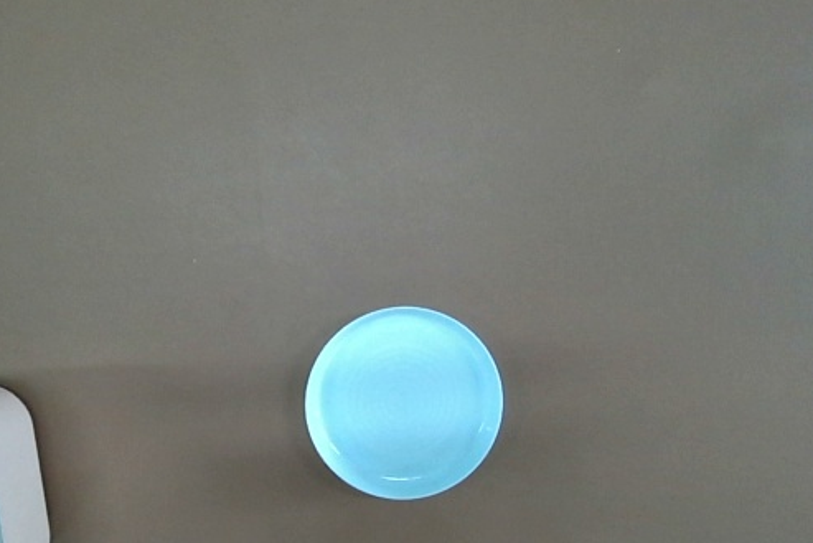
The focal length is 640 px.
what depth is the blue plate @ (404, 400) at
611 millimeters.

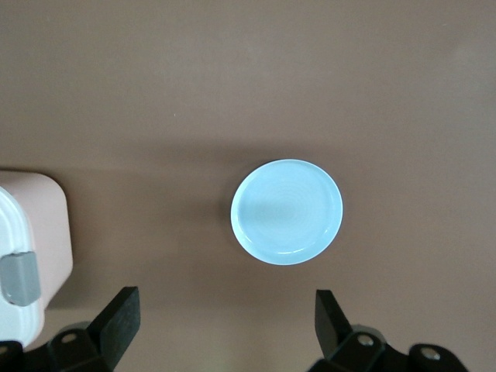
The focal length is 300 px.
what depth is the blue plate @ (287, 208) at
503 millimeters.

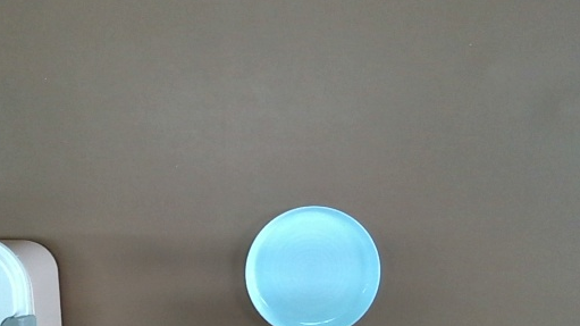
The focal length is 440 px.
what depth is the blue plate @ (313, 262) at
614 millimeters.

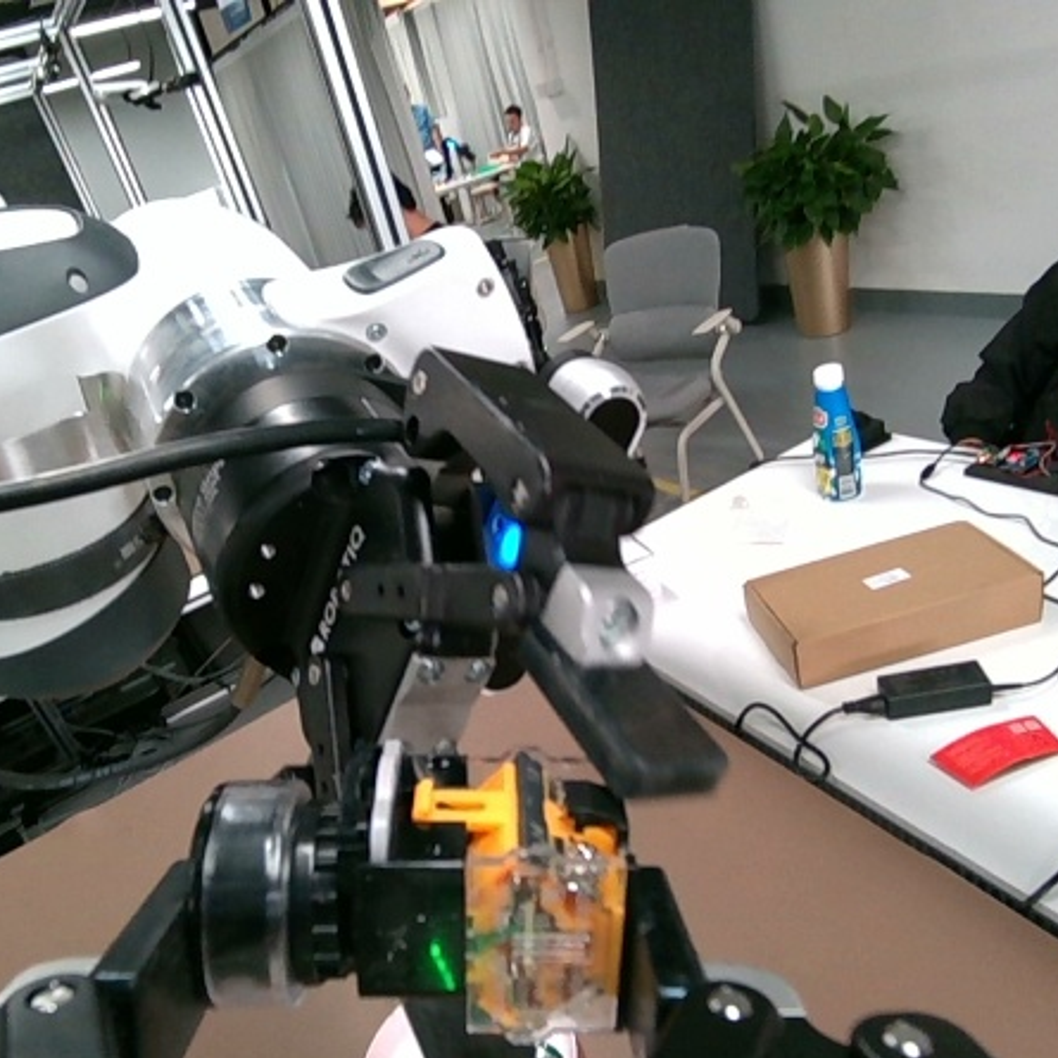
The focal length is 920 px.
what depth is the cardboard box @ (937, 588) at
1048 millimeters.

